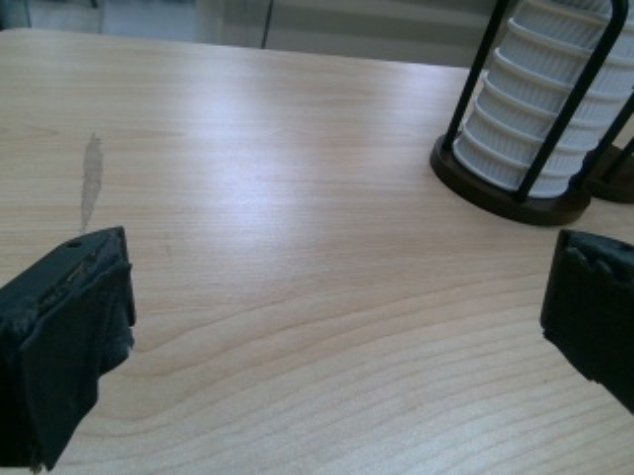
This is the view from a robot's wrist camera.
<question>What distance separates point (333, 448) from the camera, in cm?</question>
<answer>It's roughly 13.5 centimetres from the lens.</answer>
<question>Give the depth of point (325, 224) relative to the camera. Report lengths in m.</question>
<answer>That's 0.226 metres.</answer>
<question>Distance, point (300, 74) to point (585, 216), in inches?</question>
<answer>Close to 10.4 inches.</answer>
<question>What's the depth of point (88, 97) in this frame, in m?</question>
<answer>Close to 0.280 metres.</answer>
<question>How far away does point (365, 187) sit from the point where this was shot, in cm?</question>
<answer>Close to 26.6 centimetres.</answer>
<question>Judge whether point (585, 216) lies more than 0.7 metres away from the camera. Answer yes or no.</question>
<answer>No</answer>
